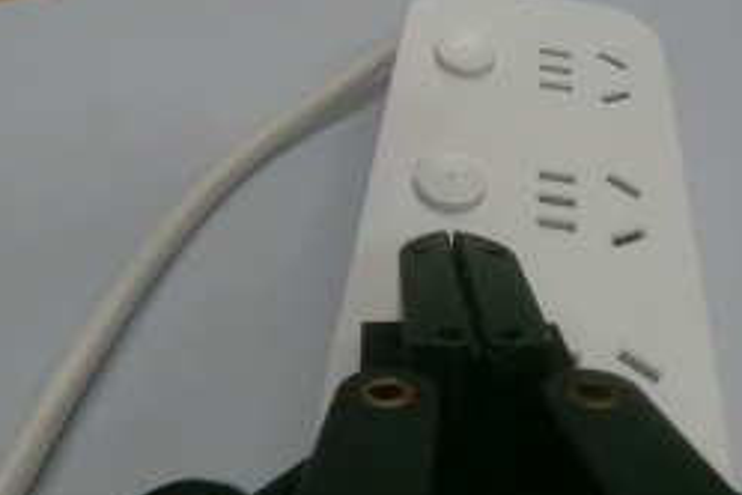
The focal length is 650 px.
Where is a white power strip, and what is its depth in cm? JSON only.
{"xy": [531, 156], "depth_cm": 14.2}
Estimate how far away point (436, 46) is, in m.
0.161
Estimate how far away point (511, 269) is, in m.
0.094
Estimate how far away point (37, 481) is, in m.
0.126
